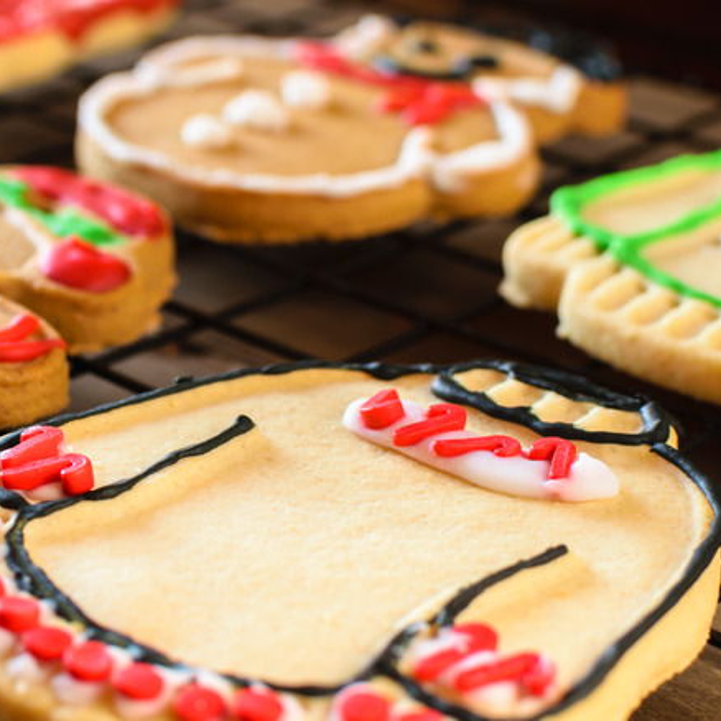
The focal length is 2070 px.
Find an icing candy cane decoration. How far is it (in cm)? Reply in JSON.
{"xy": [478, 451], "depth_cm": 20.5}
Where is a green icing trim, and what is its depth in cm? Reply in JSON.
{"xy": [20, 201], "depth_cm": 25.3}
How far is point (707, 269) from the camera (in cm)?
24.6
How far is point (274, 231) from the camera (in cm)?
26.2
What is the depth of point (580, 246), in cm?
24.7
